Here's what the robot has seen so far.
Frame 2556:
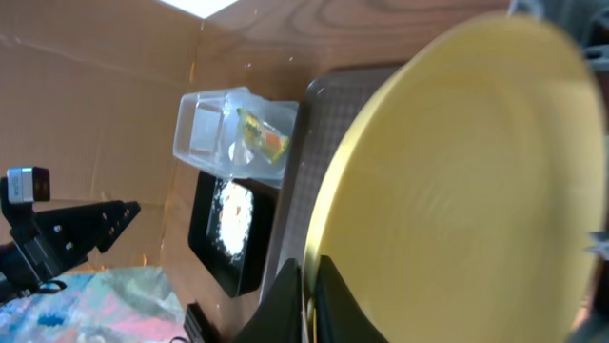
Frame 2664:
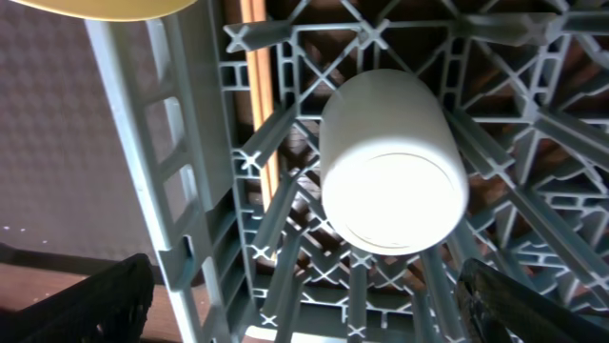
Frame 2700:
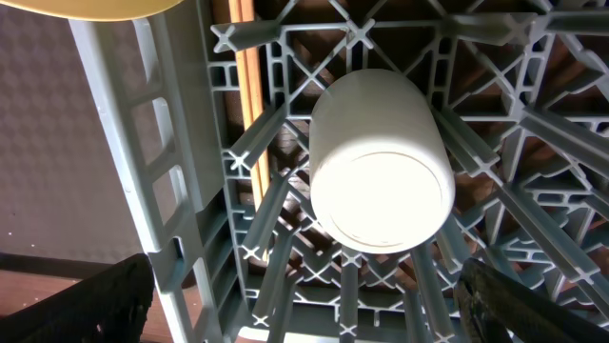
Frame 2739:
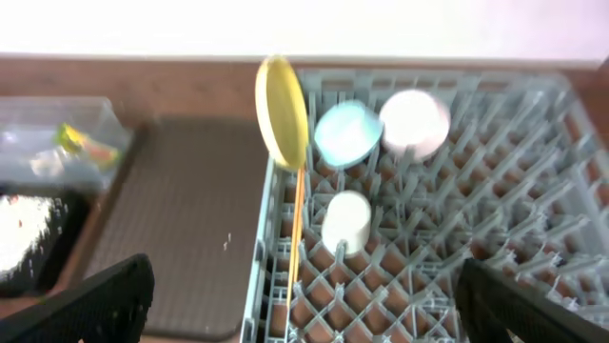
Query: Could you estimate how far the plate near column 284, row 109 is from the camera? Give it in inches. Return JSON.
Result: {"result_in": 20.6}
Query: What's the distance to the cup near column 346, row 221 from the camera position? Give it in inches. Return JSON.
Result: {"result_in": 16.0}
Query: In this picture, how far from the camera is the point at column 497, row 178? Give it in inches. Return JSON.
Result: {"result_in": 20.7}
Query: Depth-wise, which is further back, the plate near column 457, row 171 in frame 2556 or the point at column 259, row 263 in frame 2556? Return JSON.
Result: {"result": "point at column 259, row 263 in frame 2556"}
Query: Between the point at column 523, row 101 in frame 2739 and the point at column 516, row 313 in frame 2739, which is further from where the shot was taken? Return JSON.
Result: {"result": "point at column 523, row 101 in frame 2739"}
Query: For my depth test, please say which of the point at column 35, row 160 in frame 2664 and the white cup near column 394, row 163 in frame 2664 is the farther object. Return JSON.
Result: {"result": "point at column 35, row 160 in frame 2664"}
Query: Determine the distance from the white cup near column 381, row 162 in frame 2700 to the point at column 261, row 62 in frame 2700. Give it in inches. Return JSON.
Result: {"result_in": 4.8}
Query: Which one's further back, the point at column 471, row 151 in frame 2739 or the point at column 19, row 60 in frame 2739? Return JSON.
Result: {"result": "point at column 19, row 60 in frame 2739"}
